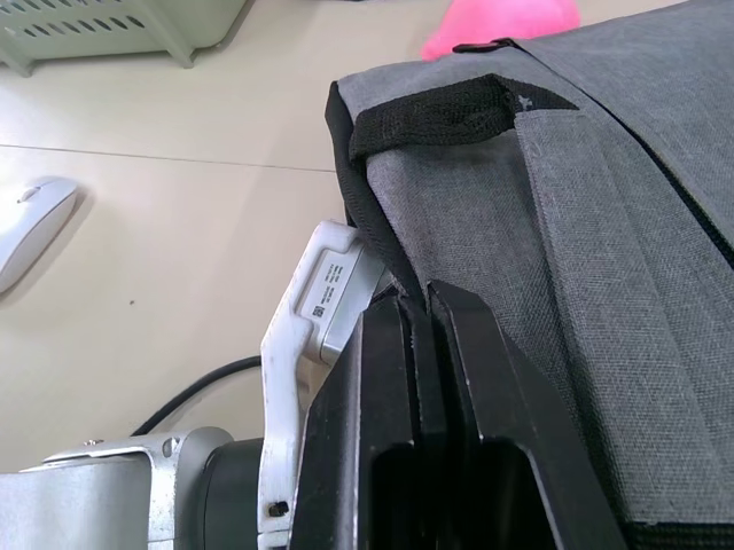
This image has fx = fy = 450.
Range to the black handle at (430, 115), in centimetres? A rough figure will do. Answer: 13 cm
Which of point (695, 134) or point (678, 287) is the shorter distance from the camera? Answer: Point (678, 287)
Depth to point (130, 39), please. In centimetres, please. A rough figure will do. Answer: 42 cm
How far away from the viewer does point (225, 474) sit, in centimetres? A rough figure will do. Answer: 12 cm
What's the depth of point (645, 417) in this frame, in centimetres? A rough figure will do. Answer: 7 cm
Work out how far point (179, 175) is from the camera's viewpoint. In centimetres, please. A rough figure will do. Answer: 32 cm
